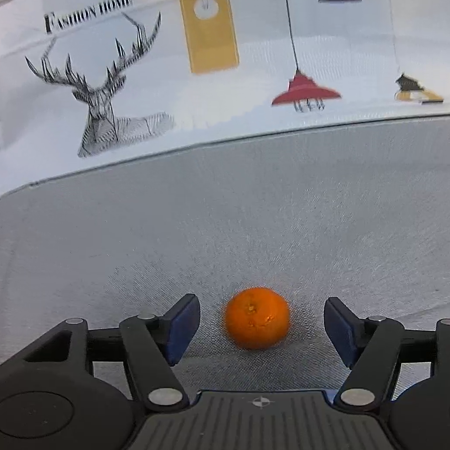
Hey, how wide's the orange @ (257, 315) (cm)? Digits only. 3.7
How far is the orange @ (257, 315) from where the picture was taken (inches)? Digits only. 6.9
